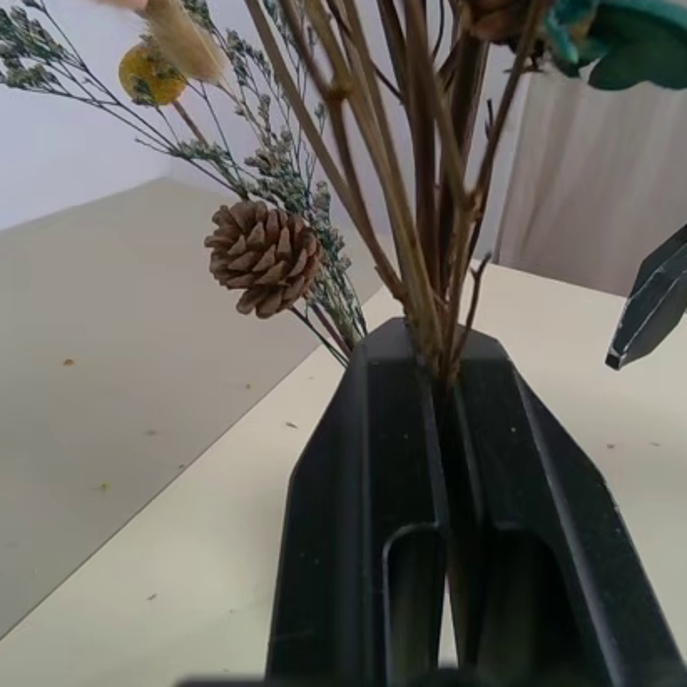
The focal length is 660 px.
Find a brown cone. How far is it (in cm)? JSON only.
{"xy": [264, 251], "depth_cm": 20.8}
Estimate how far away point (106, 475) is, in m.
0.398
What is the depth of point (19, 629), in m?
0.303
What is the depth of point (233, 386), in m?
0.491
